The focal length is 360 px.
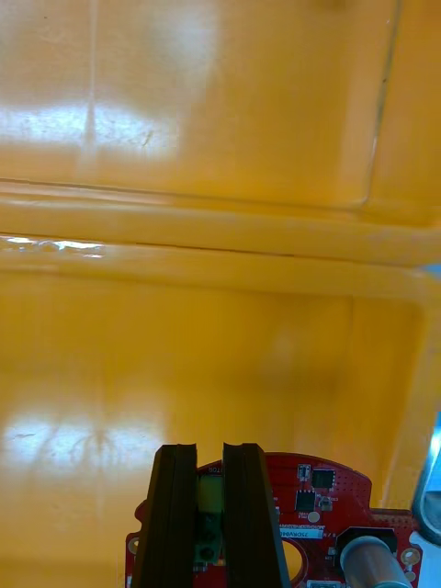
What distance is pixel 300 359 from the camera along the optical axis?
0.223 m

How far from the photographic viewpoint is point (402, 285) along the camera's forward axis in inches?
5.73

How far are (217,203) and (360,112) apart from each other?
0.296ft

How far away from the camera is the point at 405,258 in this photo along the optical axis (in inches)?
5.60

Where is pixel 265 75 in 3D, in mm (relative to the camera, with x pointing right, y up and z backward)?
(28, 109, -186)

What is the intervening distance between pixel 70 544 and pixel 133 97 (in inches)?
11.70

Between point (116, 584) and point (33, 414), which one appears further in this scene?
point (116, 584)

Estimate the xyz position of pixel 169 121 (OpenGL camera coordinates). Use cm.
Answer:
(-2.2, 8.7, -19.1)

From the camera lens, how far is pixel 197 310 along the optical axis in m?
0.215

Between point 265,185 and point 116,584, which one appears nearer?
point 265,185

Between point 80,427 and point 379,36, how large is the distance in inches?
11.13

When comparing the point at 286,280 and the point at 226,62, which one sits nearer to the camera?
the point at 286,280

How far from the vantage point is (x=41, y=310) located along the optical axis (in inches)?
8.43

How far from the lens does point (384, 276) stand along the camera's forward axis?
0.144 meters

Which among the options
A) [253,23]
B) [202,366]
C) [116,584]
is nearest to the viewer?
[253,23]

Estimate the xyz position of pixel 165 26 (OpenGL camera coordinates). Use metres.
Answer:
(-0.023, 0.131, -0.181)

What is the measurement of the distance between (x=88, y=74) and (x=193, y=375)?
0.178 meters

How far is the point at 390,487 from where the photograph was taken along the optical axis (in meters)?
0.174

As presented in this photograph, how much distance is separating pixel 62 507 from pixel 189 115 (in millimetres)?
267

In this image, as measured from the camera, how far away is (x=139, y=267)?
0.470ft

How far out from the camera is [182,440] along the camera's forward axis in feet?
0.772

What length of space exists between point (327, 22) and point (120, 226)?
0.494ft

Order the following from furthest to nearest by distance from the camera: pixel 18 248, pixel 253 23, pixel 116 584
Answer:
pixel 116 584, pixel 253 23, pixel 18 248
